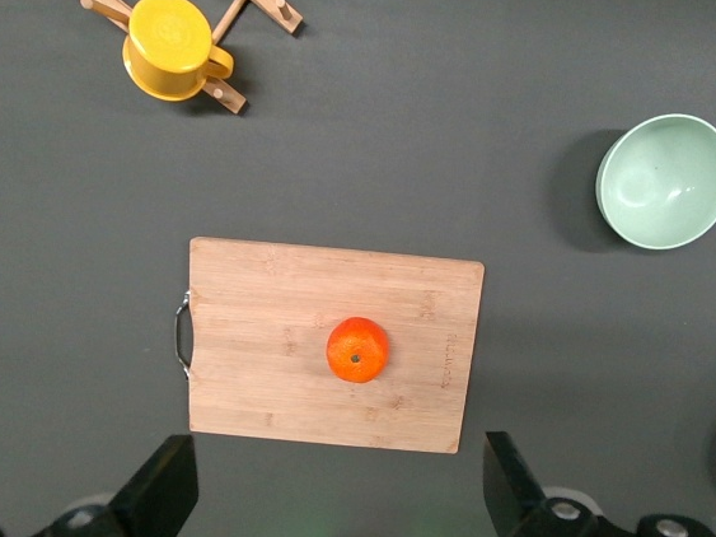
As far as I can tell, the wooden cutting board @ (256,351) is 582 millimeters from the camera.
The mint bowl @ (664,180) sits 529 millimeters from the camera.
Of the surface at (478,460) and the orange @ (358,348), the one in front from the camera's view is the orange @ (358,348).
Seen from the camera, the surface at (249,82) lies at a depth of 533 millimeters.
Straight-line distance, the wooden cutting board @ (256,351) to the mint bowl @ (664,180): 498 millimeters.
The camera sees the surface at (709,241) at a depth of 549 millimeters.
Along the camera's viewing axis, the surface at (514,275) is 564 millimeters out.
